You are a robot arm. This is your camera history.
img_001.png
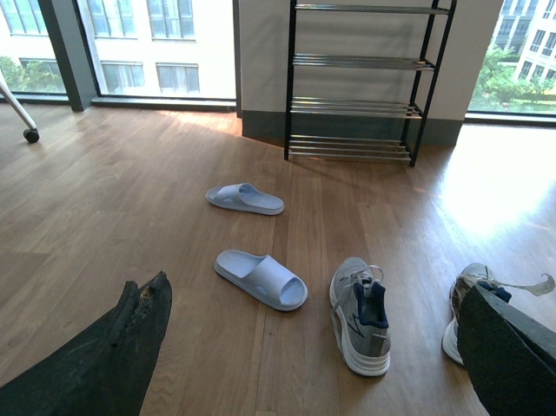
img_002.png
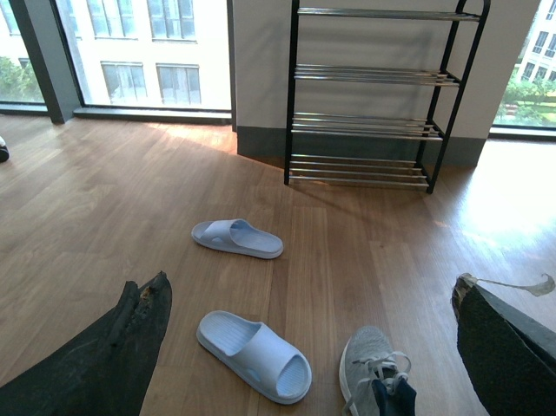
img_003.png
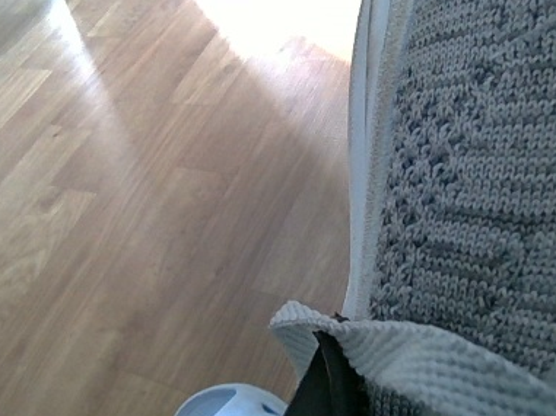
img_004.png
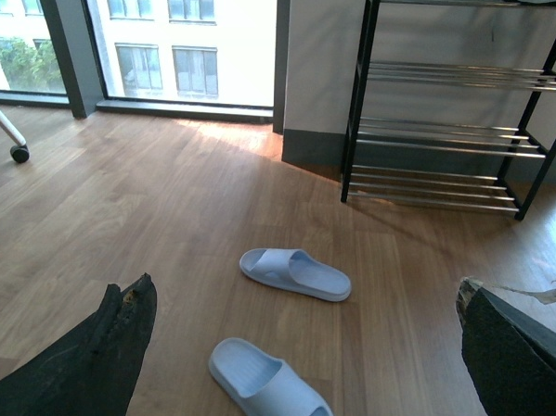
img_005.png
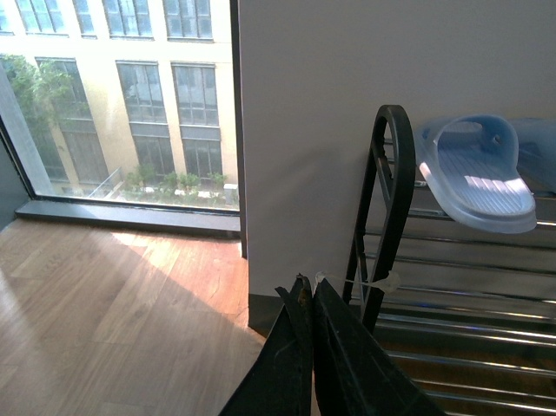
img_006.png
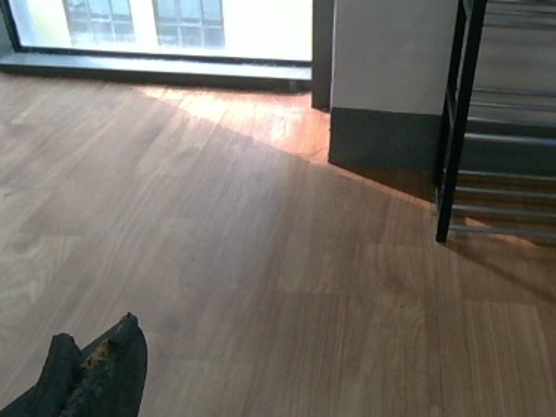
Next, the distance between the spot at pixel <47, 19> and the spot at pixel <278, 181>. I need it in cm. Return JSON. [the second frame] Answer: {"answer_cm": 134.0}
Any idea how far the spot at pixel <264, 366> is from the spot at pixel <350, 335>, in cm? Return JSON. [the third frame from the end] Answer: {"answer_cm": 18.2}
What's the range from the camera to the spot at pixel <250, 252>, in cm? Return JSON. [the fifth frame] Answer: {"answer_cm": 62.2}
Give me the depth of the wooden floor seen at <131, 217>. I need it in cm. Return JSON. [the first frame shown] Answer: {"answer_cm": 99.9}
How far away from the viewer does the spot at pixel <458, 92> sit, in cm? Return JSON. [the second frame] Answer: {"answer_cm": 108.7}
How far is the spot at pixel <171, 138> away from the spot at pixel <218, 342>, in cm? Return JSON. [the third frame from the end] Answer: {"answer_cm": 97.4}
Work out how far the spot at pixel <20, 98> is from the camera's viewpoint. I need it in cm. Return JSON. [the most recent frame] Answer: {"answer_cm": 152.1}
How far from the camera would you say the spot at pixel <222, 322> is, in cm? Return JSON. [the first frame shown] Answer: {"answer_cm": 69.9}
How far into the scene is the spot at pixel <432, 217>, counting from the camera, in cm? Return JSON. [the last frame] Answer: {"answer_cm": 100.7}
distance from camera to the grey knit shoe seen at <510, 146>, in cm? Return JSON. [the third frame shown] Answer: {"answer_cm": 7.6}
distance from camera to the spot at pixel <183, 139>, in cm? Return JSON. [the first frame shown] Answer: {"answer_cm": 152.6}
